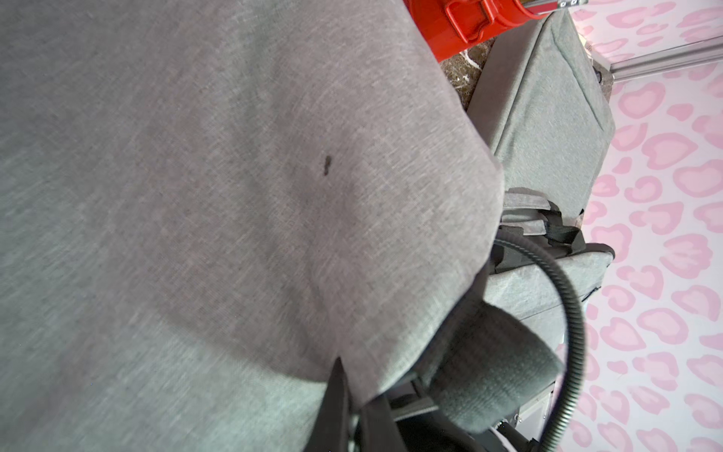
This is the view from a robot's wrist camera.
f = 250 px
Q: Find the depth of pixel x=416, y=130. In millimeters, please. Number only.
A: 88
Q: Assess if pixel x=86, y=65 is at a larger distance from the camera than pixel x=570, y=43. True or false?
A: false
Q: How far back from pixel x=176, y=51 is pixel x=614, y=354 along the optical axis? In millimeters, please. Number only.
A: 548
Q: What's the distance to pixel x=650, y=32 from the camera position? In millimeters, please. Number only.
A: 483
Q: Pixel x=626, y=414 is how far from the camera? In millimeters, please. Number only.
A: 628
